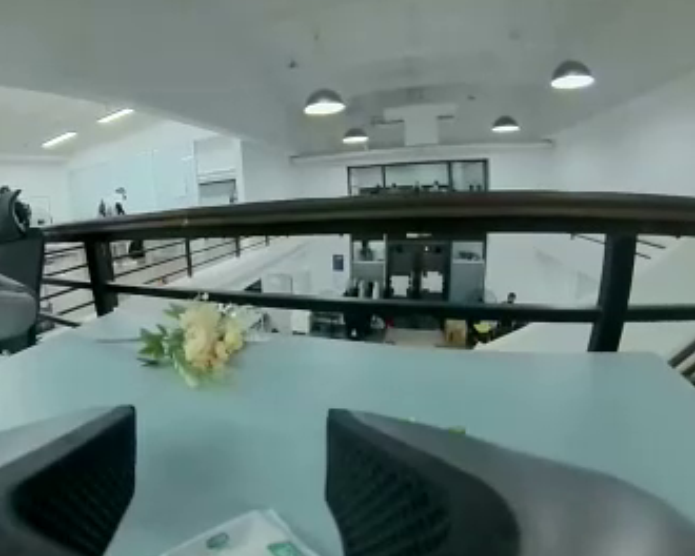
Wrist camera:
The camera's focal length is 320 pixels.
Input: How far into the scene is point (36, 403), counting from the camera? Answer in feet. No need to be exact. Spell it out.
Output: one foot
Input: How far into the scene is point (66, 53), counting from the camera? Answer in feet. No need to be exact. Spell it out.
Output: five feet
Input: How far into the scene is point (264, 335), counting from the camera? Answer in feet. No need to be exact. Spell it out.
Output: two feet
Input: How far into the scene is point (403, 47), counting from the camera? Answer in feet. No need to be exact. Spell it out.
Output: fourteen feet
Input: How far into the scene is point (312, 266), counting from the camera? Answer in feet. No need to be exact. Spell it out.
Output: twenty-four feet
